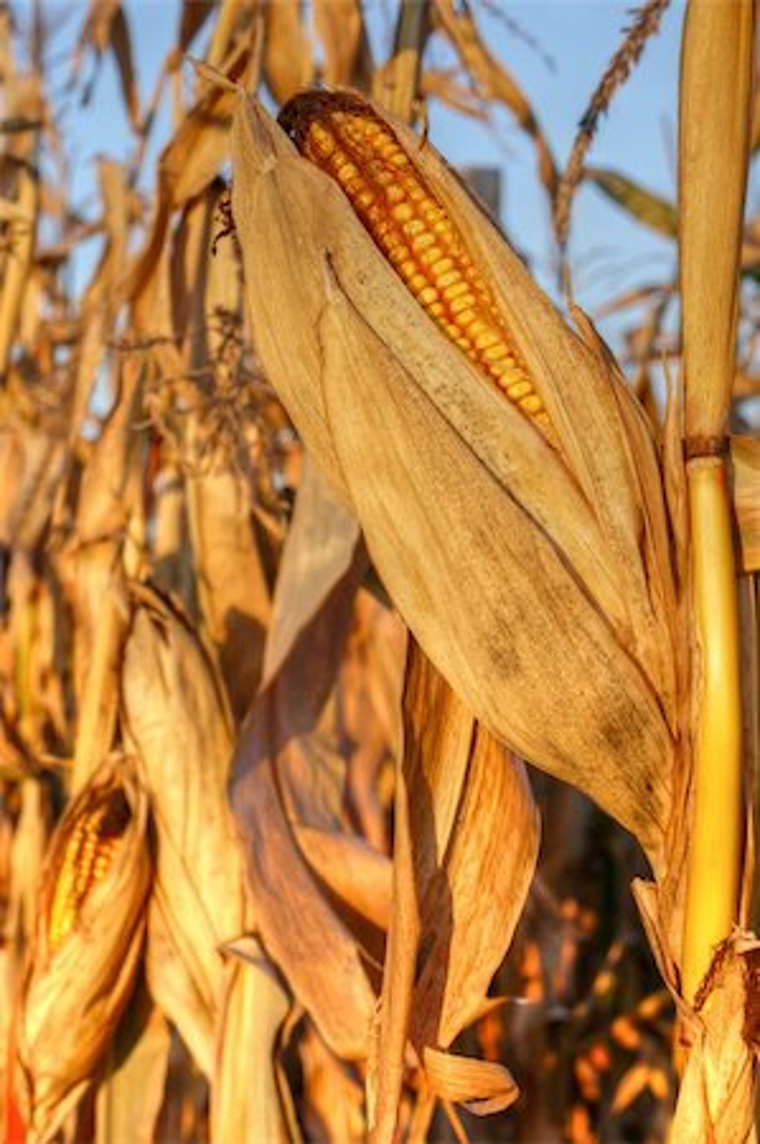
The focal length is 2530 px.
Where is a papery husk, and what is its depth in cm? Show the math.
Pixel: (479, 481)
Endpoints: (242, 100), (662, 855)
Apparent size = √((662 - 242)² + (855 - 100)²) = 864 px
Actual size ≈ 24.0 cm
Distance = focal length · actual size / apparent size = 2530 · 24.0 / 864 = 70.3 cm
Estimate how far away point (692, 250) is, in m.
0.685
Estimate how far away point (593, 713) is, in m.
0.688
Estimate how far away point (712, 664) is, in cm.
67.5
